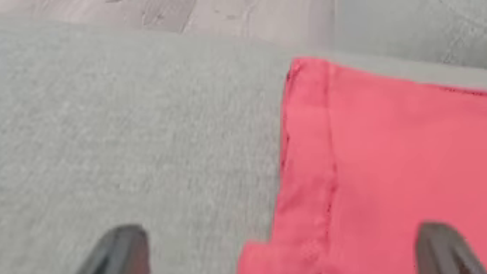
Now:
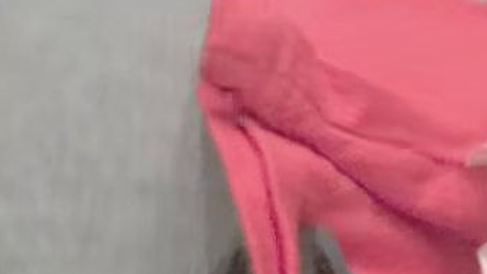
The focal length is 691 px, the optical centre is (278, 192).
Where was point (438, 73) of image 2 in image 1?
[485, 176]
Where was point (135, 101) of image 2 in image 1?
[224, 228]
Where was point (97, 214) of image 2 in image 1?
out of view
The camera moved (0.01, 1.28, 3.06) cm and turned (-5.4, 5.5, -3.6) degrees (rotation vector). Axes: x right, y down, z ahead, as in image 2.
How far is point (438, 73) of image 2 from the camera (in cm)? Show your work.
In image 1: (485, 176)
Lens distortion: small
With the camera's turn undone = (485, 176) rotated by (5.4, -5.5, 3.6) degrees = (418, 122)
Shift in y = 122 - 73 = 49 px
Pixels from centre = 122 - 192 = -70 px
Depth = (focal length * move down - pixels from centre * move ahead) / shift = (691 * 1.28 - (-70) * 3.06) / 49 = (884.48 - (-214.2)) / 49 = 1098.68 / 49 = 22.4 cm
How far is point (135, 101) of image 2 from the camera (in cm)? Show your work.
In image 1: (224, 228)
Lens distortion: small
With the camera's turn undone = (224, 228) rotated by (5.4, -5.5, 3.6) degrees = (156, 157)
Shift in y = 157 - 101 = 56 px
Pixels from centre = 157 - 192 = -35 px
Depth = (focal length * move down - pixels from centre * move ahead) / shift = (691 * 1.28 - (-35) * 3.06) / 56 = (884.48 - (-107.1)) / 56 = 991.58 / 56 = 17.7 cm
